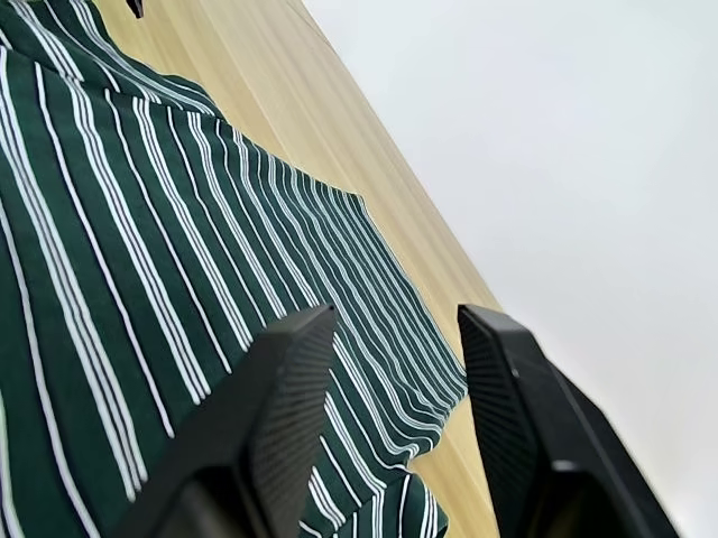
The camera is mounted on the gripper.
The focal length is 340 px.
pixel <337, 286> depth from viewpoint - 13 in
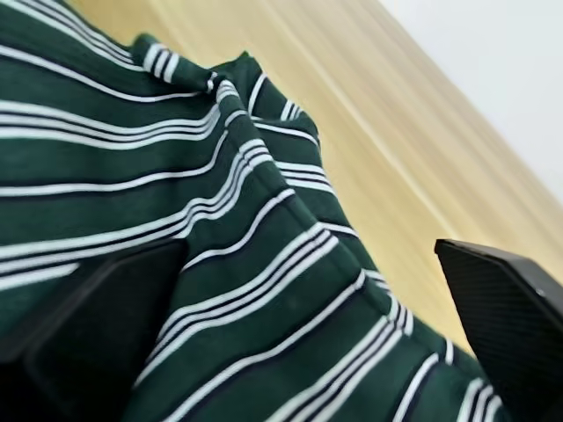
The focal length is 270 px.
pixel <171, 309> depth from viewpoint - 3 in
